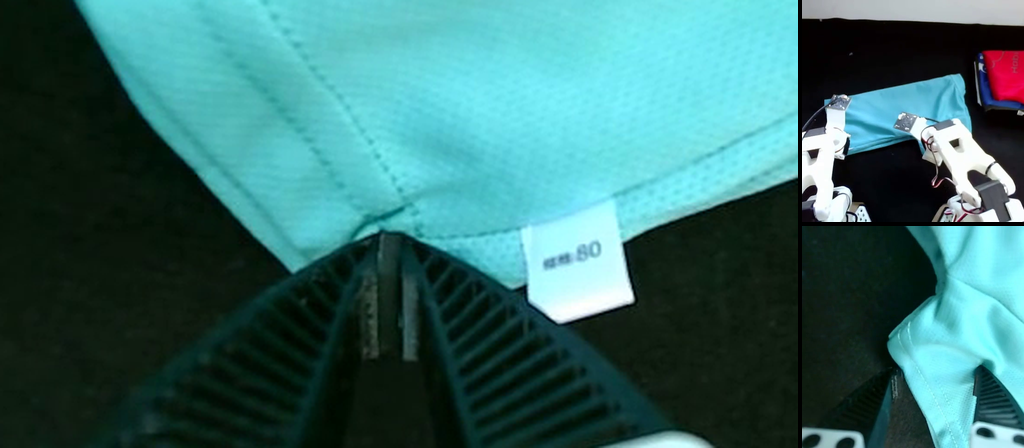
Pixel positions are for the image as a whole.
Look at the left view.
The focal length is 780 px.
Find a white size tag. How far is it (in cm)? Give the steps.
Pixel: (577, 262)
Edges: (526, 274), (623, 254)
Span in the image = sqrt((623 - 526)^2 + (274 - 254)^2) = 99 px
Physical span ≈ 1.7 cm
Distance = focal length * physical span / span in the image = 780 * 1.7 / 99 = 13.4 cm
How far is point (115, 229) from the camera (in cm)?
13.8
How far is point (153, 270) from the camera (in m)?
0.141
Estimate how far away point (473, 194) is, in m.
0.132
